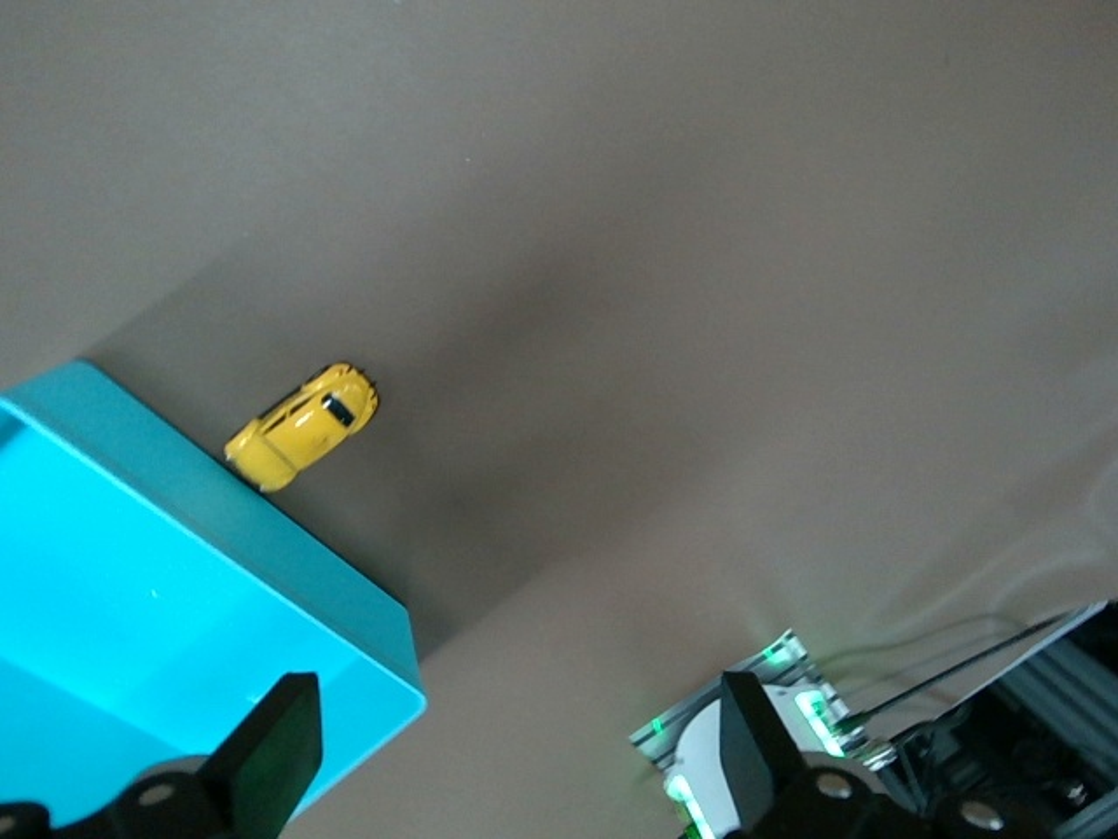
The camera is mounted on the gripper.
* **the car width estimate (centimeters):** 4.6
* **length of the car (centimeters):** 10.8
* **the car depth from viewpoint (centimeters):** 43.9
